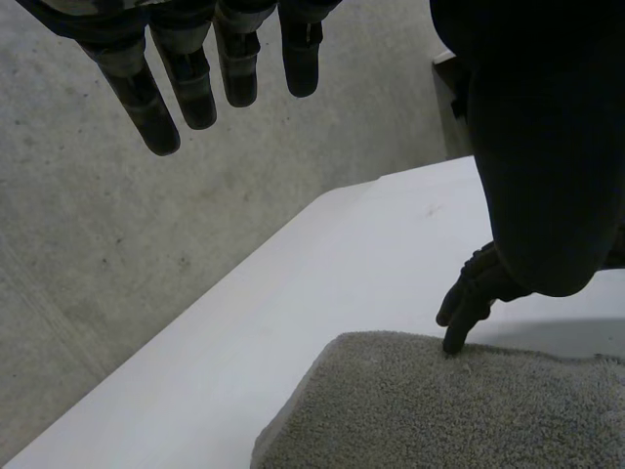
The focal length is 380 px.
please estimate depth for point (29,36)
Answer:
approximately 22.0 in
please estimate depth for the towel at (439,415)
Answer:
approximately 10.1 in
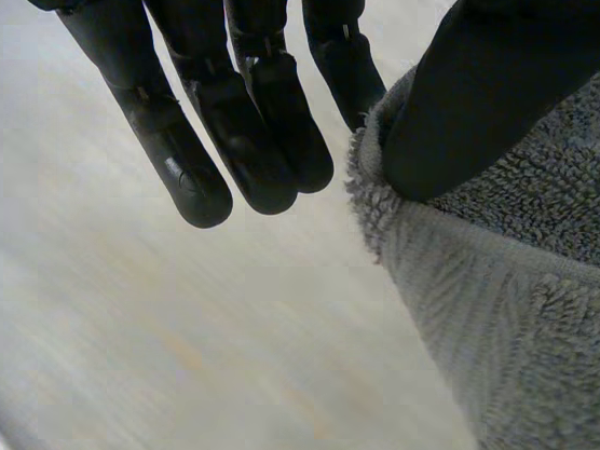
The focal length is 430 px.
please estimate depth for point (62,213)
Answer:
approximately 24.7 in
please estimate depth for point (302,367)
Answer:
approximately 20.2 in
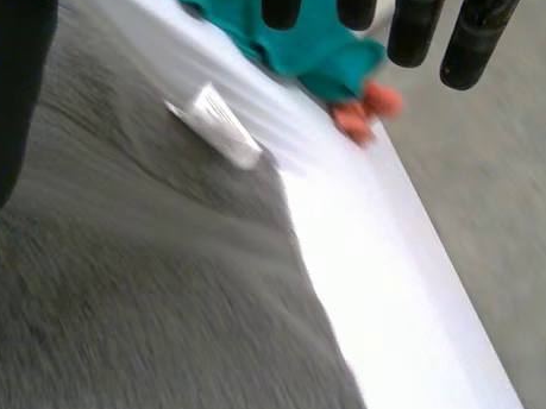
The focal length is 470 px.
please estimate depth for the towel at (127,365)
Answer:
approximately 6.7 in
please estimate depth for point (261,398)
Answer:
approximately 8.5 in
